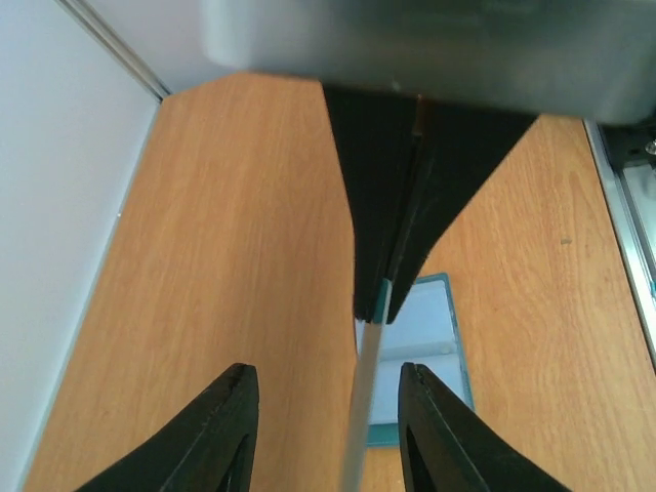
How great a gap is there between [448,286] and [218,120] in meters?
0.51

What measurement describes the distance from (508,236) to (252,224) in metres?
0.33

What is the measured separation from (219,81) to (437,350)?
2.139ft

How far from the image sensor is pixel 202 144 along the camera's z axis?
2.291 ft

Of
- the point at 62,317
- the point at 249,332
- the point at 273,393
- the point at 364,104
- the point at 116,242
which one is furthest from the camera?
the point at 116,242

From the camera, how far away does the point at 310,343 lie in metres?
0.44

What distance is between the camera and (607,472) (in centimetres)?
29.1

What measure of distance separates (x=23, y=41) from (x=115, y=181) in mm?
247

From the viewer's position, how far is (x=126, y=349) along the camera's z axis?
0.55 m

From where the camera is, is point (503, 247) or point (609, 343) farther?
point (503, 247)

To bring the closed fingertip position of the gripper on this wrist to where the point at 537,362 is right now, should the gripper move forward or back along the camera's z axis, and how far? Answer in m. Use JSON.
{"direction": "forward", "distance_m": 0.245}

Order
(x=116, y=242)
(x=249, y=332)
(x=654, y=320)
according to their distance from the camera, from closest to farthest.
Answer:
(x=654, y=320), (x=249, y=332), (x=116, y=242)

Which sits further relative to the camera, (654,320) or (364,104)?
(654,320)

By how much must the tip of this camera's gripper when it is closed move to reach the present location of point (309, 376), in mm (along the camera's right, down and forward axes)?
(-17, 106, 325)

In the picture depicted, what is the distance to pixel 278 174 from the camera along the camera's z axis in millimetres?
582

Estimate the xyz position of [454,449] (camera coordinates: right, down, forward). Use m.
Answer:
(0.020, 0.032, 0.062)

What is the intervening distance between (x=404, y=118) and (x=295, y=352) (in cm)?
38.5

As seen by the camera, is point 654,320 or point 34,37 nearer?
point 654,320

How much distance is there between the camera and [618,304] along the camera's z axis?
1.099 ft

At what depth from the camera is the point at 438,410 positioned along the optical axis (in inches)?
2.77

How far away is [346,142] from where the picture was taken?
0.09 m

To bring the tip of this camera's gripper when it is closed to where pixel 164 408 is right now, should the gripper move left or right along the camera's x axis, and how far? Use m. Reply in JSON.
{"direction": "left", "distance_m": 0.193}

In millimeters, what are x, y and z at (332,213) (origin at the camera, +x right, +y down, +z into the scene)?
(10, -37, 507)

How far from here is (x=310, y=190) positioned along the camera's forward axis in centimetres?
54.2

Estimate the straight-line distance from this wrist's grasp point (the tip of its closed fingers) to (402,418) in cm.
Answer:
2.2

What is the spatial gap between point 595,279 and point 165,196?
610 millimetres

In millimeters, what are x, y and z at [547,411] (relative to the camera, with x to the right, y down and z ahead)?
(181, 136, 322)
